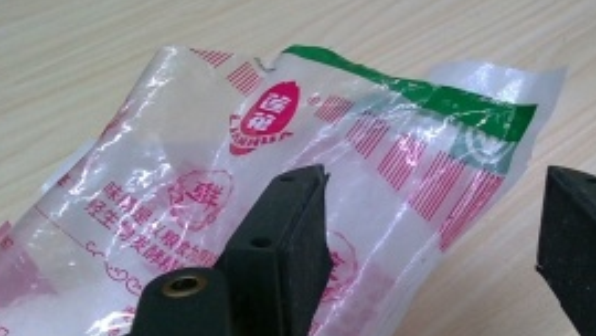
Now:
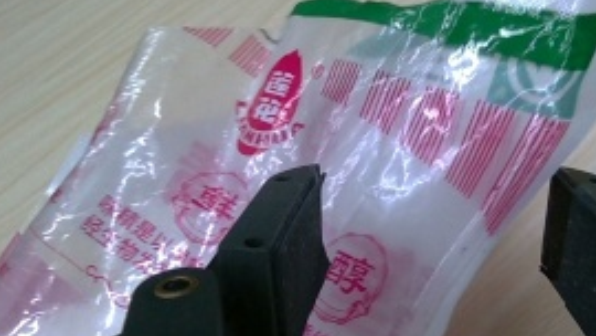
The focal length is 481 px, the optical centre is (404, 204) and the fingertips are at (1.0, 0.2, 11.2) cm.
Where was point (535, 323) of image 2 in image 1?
[468, 332]
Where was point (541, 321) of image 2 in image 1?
[474, 330]
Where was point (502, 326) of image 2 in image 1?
[442, 333]
